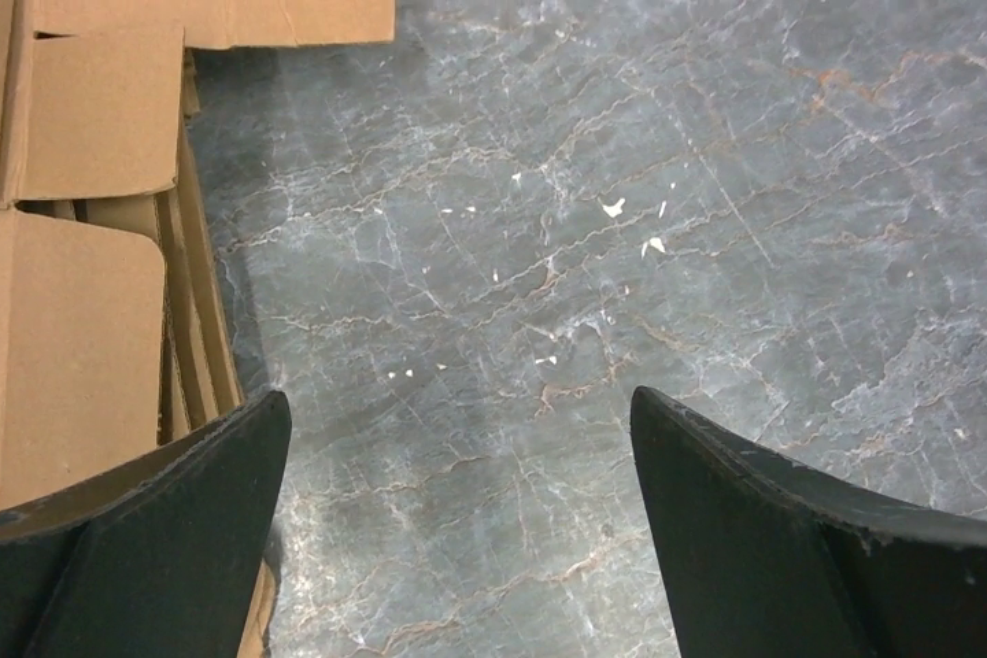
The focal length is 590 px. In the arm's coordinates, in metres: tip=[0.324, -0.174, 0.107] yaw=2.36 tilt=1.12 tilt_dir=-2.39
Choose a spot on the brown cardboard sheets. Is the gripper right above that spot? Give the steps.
Brown cardboard sheets: at (40, 357)
Spot straight below the gripper: (442, 430)
Error right in the image ≈ -0.132 m
Error up in the image ≈ 0.020 m
Image right, in the arm's axes = (cos(yaw), sin(yaw)) = (cos(2.36), sin(2.36)) = (-0.710, 0.704)
Image up, in the arm's axes = (-sin(yaw), cos(yaw)) = (-0.704, -0.710)
Move = error right × image right + error up × image up = -0.132 × (-0.710, 0.704) + 0.020 × (-0.704, -0.710) = (0.080, -0.107) m
Goal = tip + move = (0.324, -0.174) + (0.080, -0.107) = (0.404, -0.281) m
Distance to move = √(0.080² + (-0.107)²) = 0.134 m
Lined up (within 0.02 m)? 0.134 ≥ 0.02, so no
